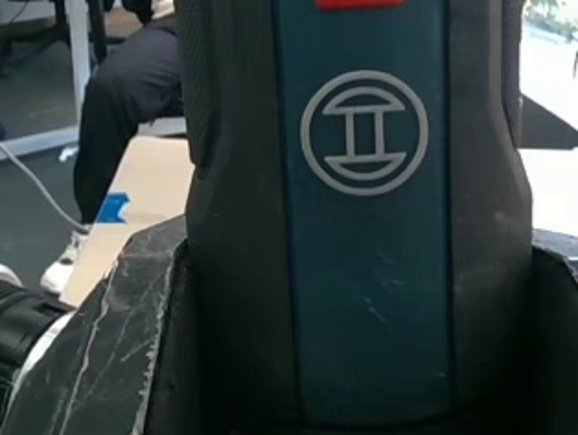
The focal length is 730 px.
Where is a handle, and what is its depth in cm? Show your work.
Pixel: (348, 91)
Edges: (197, 165), (517, 158)
Apparent size = sqrt((517 - 197)^2 + (165 - 158)^2) = 320 px
Real size: about 3.2 cm
Distance = focal length * real size / apparent size = 730 * 3.2 / 320 = 7.3 cm
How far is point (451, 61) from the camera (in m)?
0.066
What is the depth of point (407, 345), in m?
0.073
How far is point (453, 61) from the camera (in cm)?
6.6
